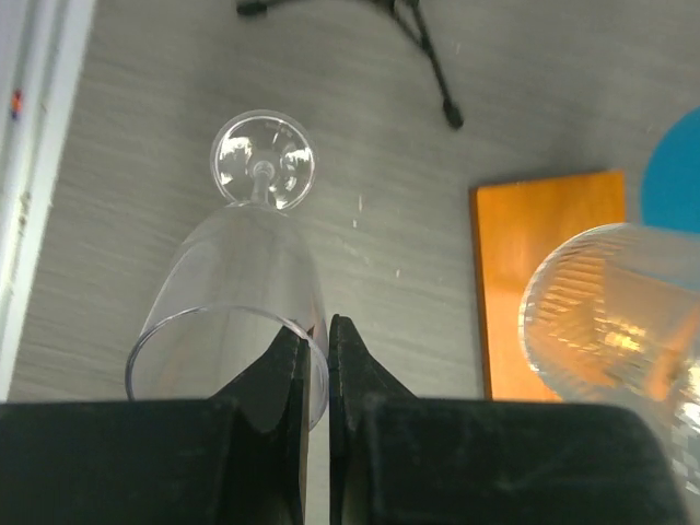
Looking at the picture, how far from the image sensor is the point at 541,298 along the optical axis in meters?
0.164

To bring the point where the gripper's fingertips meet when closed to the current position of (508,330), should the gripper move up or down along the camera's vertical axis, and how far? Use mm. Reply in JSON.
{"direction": "down", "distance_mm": 38}

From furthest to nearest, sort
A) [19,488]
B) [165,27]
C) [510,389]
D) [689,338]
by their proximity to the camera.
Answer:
[510,389], [165,27], [689,338], [19,488]

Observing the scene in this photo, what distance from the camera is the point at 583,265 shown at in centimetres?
15.5

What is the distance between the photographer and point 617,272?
142 mm

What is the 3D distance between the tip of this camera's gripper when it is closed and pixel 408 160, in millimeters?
268

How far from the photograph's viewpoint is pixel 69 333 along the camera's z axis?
15.23 inches

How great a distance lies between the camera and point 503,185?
0.399 m

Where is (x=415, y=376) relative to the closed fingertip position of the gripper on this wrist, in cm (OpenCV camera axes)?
(6.8, 8.2, 26.9)

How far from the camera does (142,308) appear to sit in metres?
0.389

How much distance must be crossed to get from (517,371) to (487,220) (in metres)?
0.131

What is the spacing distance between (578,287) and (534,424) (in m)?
0.131

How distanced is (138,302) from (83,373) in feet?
0.265

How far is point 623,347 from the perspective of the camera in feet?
0.418

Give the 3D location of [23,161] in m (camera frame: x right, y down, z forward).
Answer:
(-0.266, -0.083, 0.368)

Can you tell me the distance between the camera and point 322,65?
37.3 centimetres

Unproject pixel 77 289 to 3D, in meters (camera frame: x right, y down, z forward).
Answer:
(-0.229, 0.023, 0.382)

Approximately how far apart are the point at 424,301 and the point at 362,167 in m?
0.125

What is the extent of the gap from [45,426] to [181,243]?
37.4cm

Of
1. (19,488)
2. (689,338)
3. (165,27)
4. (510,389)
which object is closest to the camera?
(19,488)

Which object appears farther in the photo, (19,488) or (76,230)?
(76,230)

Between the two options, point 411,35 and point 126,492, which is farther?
point 411,35

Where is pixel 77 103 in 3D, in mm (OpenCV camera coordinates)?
(-217, -127, 362)

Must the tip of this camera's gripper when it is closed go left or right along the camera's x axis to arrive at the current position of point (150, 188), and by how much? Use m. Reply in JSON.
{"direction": "left", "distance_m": 0.152}

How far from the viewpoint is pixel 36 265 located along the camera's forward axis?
377 millimetres

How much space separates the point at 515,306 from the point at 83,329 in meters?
0.363

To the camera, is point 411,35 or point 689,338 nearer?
point 689,338
